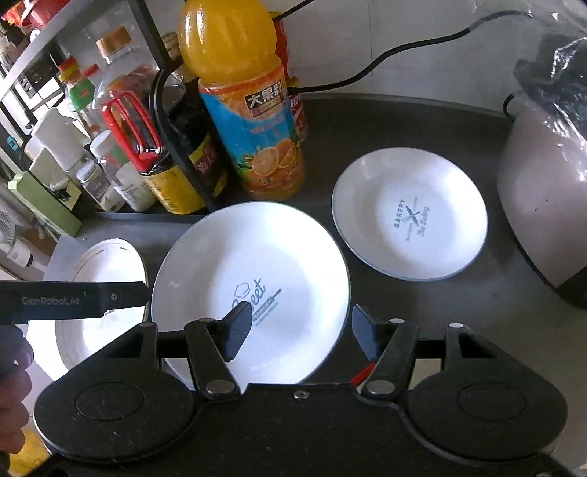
(1) Is it the case that the point at 221,330 lies farther from the camera than the point at 518,183? Format: JSON
Solution: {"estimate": false}
(2) Which is nearer to us in this shot, the point at 427,148 or the point at 226,267? Format: JSON
Solution: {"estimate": "point at 226,267"}
(3) Give me the depth of the point at 464,101. (in centimetres) Format: JSON
Solution: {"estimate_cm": 32.8}
